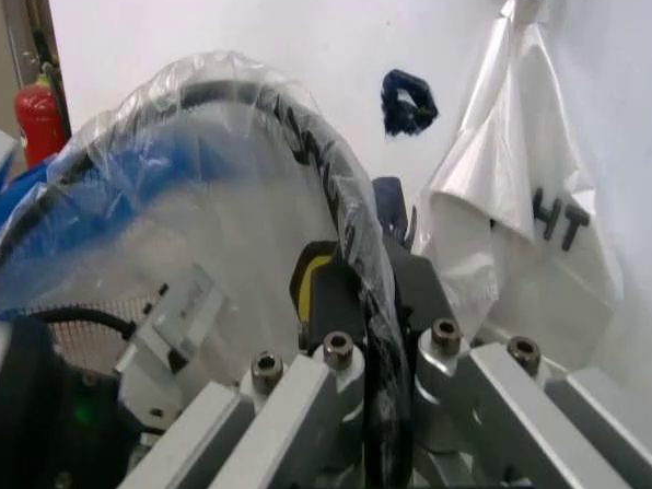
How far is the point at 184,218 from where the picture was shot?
0.185 meters

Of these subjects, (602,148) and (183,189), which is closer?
(183,189)

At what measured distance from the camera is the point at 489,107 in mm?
329

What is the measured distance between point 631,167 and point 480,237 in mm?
130

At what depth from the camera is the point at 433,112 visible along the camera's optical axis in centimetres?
38.0

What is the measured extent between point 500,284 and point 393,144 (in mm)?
161

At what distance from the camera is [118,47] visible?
58.6 centimetres

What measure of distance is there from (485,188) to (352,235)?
257 millimetres

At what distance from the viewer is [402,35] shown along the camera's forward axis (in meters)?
0.376

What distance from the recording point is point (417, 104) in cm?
38.6

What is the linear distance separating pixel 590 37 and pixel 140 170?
35.9 cm

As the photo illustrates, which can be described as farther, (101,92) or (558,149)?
(101,92)

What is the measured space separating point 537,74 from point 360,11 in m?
0.185

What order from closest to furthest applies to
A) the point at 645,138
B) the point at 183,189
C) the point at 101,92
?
the point at 183,189
the point at 645,138
the point at 101,92

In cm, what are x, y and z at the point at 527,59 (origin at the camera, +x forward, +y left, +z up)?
(31.6, -17.9, 12.3)

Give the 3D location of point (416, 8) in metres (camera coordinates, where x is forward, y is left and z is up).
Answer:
(0.363, -0.092, 0.180)

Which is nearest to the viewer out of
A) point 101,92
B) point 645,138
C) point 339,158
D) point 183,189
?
point 339,158

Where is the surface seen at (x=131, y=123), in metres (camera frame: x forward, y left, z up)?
(0.166, 0.092, 0.043)

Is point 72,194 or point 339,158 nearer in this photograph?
point 339,158

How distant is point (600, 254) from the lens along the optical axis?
0.317 meters

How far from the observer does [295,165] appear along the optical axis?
139 millimetres

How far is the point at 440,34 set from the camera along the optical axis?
1.176ft
